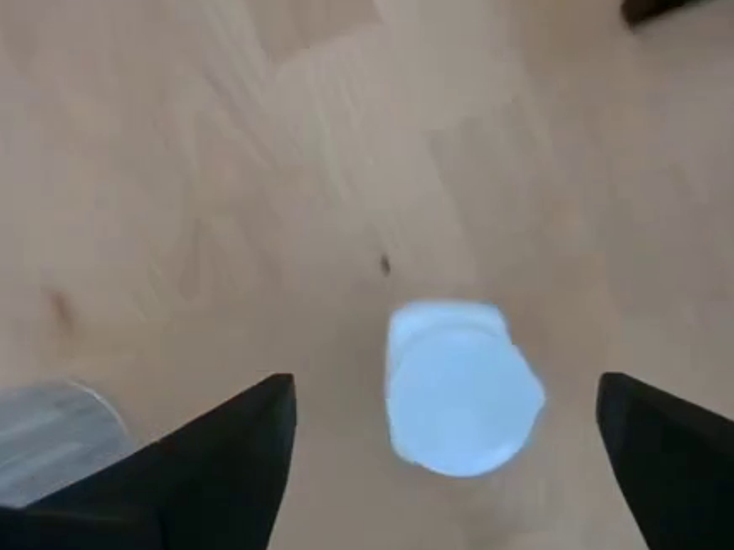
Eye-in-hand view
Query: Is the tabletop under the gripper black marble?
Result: No, it's light wood.
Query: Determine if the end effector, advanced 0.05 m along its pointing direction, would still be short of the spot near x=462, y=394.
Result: no
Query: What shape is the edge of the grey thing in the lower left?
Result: Its visible edge is rounded, like part of a circle.
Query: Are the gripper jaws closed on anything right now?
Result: No, the jaws are open and not gripping anything.
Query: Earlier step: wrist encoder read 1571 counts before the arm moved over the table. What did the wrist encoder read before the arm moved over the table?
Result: It read 1571 counts.
